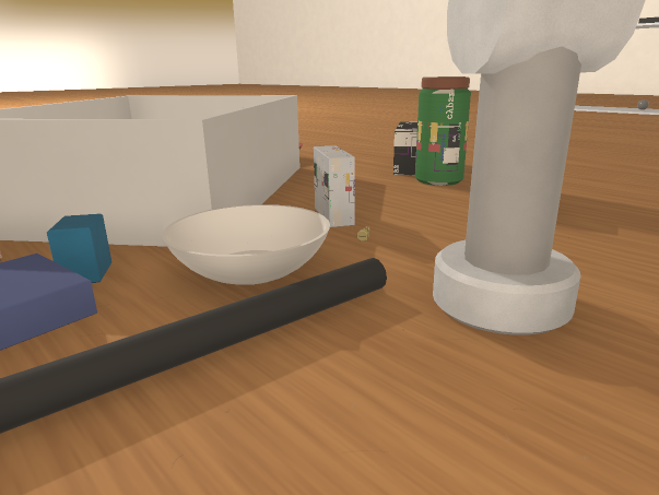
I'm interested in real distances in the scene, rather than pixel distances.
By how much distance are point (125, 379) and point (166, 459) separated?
0.192 feet

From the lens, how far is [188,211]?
1.499 feet

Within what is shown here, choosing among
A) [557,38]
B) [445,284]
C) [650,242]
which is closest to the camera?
[557,38]

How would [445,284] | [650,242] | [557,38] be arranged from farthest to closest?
[650,242] → [445,284] → [557,38]

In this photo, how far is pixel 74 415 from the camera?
24.2cm

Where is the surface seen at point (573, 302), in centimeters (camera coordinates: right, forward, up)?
(15.9, 31.1, -3.6)

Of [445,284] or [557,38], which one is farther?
[445,284]

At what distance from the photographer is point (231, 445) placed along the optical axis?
8.71 inches

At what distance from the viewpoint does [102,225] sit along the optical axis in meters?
0.412

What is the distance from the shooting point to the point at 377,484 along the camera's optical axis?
0.651 ft

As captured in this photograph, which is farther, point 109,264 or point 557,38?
point 109,264

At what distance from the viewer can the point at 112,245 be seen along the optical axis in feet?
1.572

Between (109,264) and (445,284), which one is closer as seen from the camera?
(445,284)

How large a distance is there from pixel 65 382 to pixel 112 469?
5.3 centimetres

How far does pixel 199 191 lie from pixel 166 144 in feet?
0.164

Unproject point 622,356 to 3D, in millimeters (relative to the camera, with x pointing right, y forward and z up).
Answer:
(173, 282, -65)

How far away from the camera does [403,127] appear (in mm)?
789

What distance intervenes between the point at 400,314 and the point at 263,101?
0.569 meters

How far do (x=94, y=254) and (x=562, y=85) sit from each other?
1.154 ft

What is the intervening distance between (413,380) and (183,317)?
167 millimetres

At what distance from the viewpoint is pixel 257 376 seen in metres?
0.271

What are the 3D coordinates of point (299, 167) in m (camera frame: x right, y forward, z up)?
(-0.051, 0.838, 0.138)

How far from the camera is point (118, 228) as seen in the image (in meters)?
0.474
